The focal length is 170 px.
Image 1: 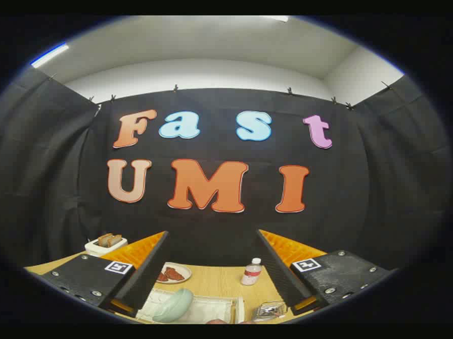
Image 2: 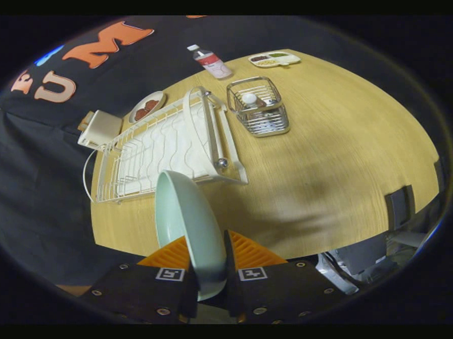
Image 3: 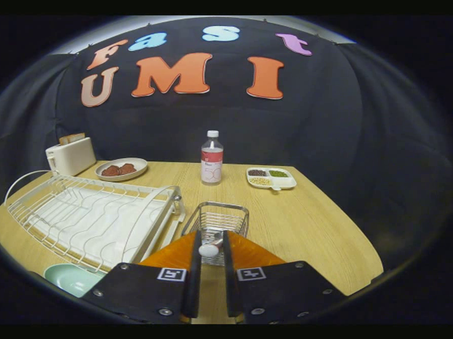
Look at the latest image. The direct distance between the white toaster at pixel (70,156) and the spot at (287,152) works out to 888mm.
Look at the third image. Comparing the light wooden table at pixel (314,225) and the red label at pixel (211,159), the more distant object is the red label.
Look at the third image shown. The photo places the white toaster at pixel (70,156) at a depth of 403mm.
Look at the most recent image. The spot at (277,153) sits 708mm from the camera.
